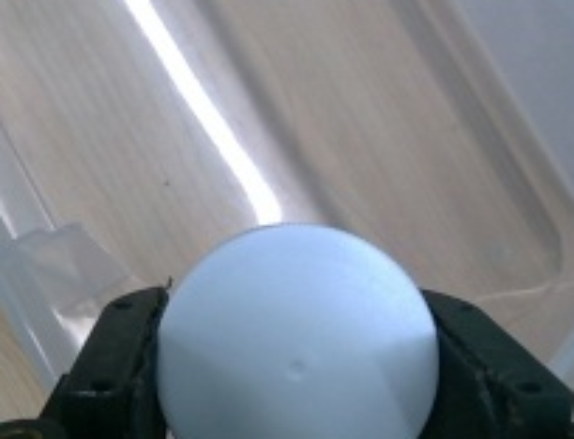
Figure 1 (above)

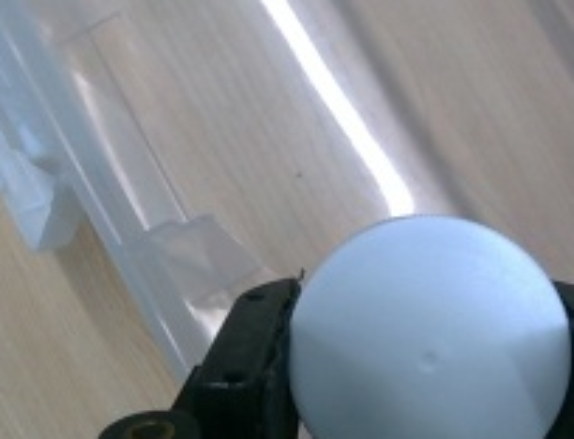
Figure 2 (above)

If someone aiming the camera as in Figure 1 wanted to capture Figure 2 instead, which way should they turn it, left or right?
left
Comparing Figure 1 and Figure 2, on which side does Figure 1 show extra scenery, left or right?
right
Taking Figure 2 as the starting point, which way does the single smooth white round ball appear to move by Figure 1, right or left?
left
